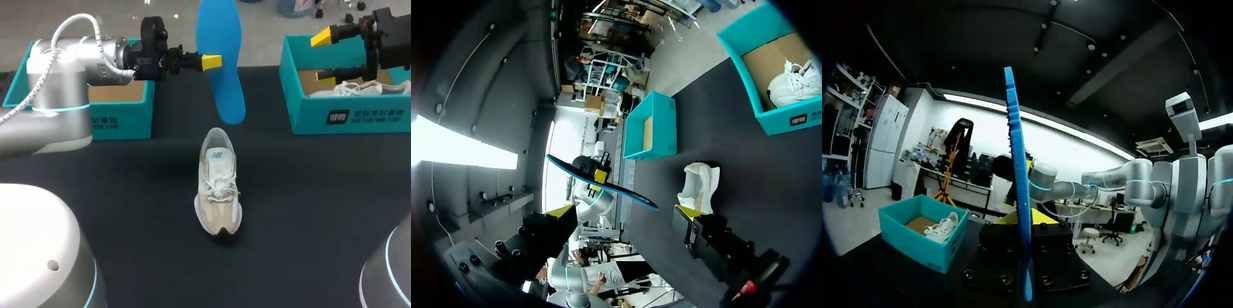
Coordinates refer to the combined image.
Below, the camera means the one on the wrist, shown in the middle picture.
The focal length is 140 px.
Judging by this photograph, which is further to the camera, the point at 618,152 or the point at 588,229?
the point at 588,229

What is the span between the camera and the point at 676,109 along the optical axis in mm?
621

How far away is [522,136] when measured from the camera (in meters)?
3.48

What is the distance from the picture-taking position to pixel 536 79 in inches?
119.38

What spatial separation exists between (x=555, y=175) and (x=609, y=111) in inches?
124.34

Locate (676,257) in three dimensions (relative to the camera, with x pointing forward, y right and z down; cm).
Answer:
(45.1, 22.7, 44.2)

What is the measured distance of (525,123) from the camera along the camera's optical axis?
3609mm

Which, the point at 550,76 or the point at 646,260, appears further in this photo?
the point at 550,76

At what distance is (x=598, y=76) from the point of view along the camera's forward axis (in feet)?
10.73

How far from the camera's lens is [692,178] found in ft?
1.35

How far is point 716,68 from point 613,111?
265.0 centimetres

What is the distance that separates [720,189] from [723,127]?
204 mm

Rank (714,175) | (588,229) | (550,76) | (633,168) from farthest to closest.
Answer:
1. (550,76)
2. (588,229)
3. (633,168)
4. (714,175)

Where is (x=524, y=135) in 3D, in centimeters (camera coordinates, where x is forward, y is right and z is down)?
(365.5, -349.1, -79.3)

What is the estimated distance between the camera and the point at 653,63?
256.1cm

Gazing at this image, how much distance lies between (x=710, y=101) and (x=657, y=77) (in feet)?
8.16

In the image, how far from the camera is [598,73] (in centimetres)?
311.5
